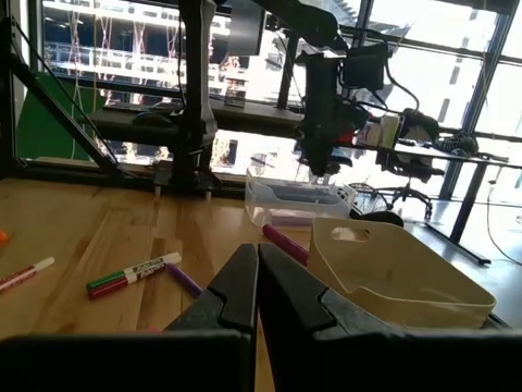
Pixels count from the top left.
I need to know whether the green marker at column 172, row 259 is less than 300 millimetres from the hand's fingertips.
No
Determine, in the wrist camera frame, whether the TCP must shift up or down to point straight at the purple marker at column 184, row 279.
Down
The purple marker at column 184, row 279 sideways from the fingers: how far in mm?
Left by 63 millimetres
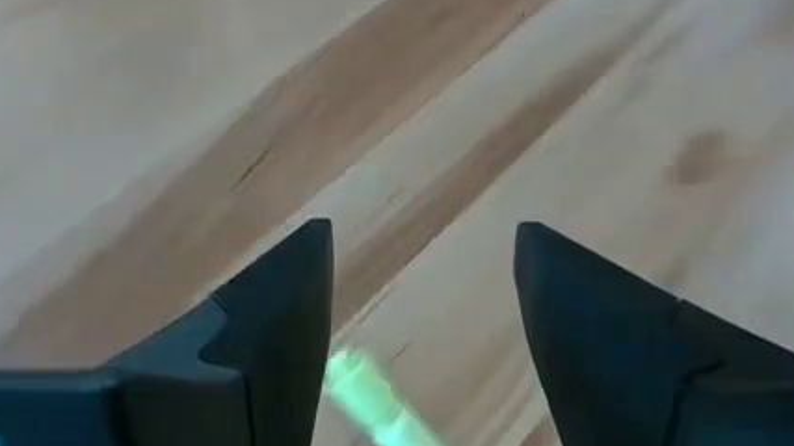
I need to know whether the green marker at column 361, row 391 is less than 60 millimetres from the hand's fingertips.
No
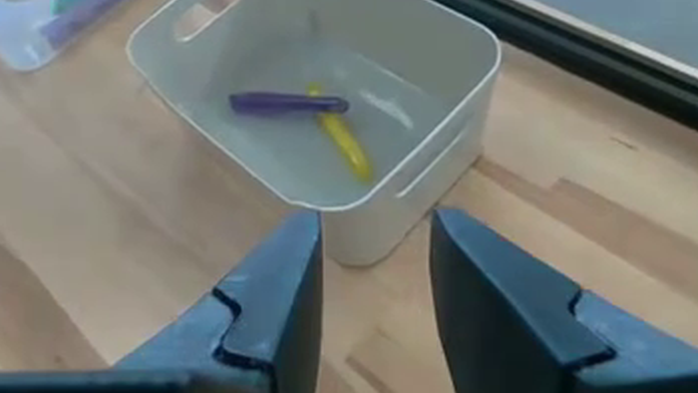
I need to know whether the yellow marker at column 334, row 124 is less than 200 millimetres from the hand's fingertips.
No
